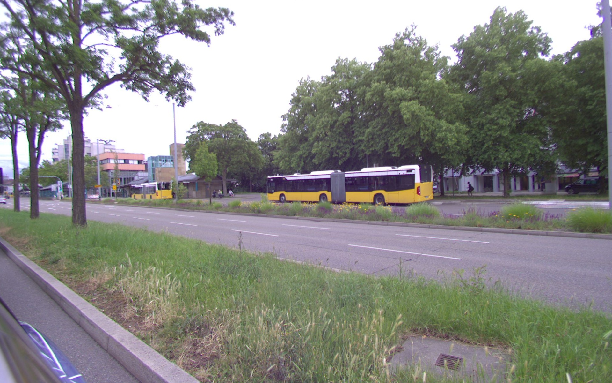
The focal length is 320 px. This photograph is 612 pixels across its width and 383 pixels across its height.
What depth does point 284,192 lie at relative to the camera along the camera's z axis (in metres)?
33.8

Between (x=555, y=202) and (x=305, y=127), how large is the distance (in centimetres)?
2583

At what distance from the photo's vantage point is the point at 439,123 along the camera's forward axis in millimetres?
25630

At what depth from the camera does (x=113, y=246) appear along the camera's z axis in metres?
7.45

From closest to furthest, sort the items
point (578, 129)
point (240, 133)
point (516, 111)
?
1. point (516, 111)
2. point (578, 129)
3. point (240, 133)

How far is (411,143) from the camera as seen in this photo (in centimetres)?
2890

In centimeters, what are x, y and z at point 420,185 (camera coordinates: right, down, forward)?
(870, -33, 2322)

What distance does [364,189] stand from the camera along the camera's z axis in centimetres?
2652

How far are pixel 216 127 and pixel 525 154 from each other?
4311cm

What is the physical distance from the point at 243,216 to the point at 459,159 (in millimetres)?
17972

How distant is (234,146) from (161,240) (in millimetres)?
47841

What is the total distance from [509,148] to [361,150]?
12218 mm

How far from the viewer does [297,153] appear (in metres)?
36.9

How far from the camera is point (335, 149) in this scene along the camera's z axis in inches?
1260

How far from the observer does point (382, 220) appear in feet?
51.3

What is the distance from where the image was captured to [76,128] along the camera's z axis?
1137cm

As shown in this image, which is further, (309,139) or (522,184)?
(522,184)

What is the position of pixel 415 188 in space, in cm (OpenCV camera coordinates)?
(839, -11, 2329)

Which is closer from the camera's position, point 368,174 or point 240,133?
point 368,174

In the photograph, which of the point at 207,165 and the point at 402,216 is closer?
the point at 402,216

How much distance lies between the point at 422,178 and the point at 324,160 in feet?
46.5

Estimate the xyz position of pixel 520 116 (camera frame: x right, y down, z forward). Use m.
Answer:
(17.56, -5.78, 25.52)

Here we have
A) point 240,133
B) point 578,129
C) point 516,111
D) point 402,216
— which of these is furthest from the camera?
point 240,133
